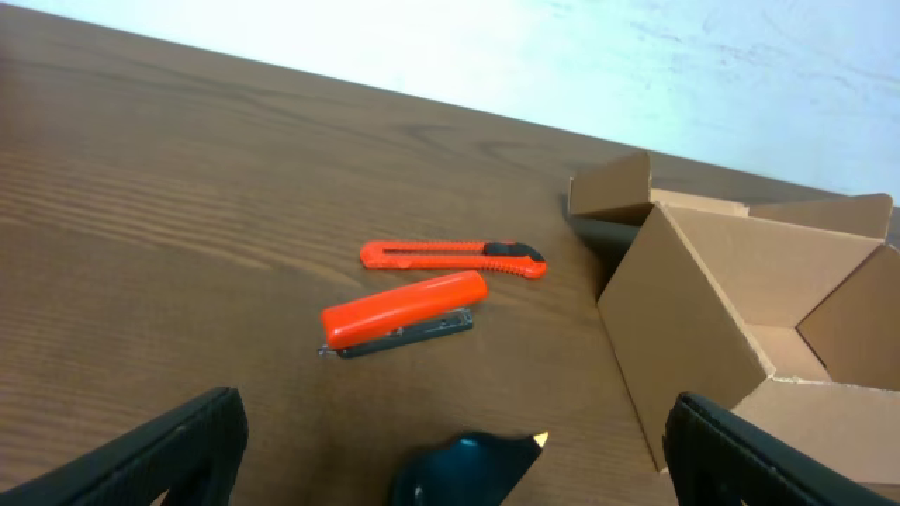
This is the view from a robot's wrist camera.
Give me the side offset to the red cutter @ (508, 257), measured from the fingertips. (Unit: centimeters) right by 4.3
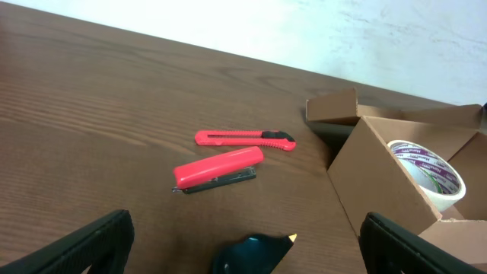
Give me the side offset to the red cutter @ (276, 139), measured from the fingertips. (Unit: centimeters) right by 4.5
